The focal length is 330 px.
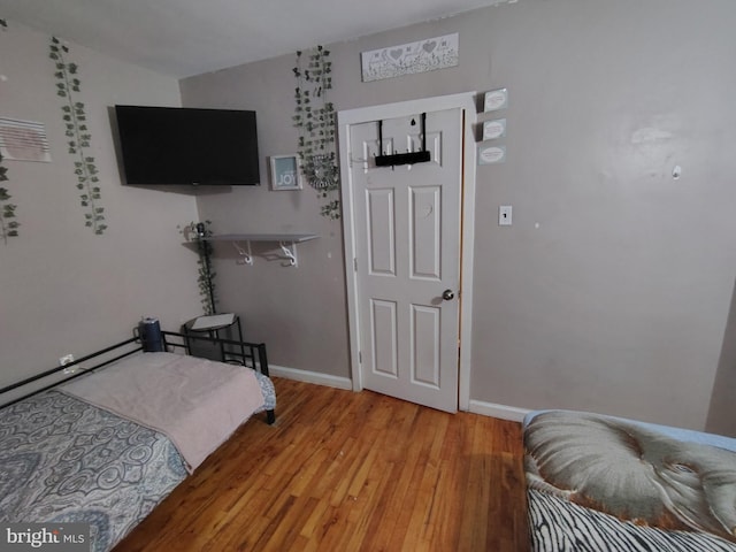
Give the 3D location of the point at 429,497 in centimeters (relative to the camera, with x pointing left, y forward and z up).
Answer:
(-32, 169, -115)

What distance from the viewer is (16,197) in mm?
1846

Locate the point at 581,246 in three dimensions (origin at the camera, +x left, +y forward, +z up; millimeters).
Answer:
(-1232, 1883, 169)

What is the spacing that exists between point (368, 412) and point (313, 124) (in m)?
2.14

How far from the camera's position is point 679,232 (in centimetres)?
171

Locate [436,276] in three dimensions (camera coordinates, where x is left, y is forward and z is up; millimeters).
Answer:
(-468, 2229, -4)

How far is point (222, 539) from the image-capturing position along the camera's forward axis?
151 centimetres

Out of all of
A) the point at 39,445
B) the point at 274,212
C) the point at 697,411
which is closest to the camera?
the point at 39,445

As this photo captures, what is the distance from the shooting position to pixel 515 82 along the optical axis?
6.06ft

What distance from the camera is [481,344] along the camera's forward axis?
2225mm

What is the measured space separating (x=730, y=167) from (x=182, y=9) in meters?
2.90

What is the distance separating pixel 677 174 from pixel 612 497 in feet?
5.23

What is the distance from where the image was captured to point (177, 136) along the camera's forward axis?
7.69 feet

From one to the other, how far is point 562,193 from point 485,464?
1.62m

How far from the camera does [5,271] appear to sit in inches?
71.3

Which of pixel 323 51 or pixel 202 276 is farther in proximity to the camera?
pixel 202 276

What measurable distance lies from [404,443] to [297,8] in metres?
2.62

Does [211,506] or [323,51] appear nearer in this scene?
[211,506]

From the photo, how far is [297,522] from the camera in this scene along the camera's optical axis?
1.58m

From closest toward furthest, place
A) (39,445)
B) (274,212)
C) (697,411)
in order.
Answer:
(39,445) < (697,411) < (274,212)

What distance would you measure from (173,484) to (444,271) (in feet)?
6.10

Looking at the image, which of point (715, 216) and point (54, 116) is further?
point (54, 116)

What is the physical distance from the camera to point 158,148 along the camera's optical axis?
91.0 inches
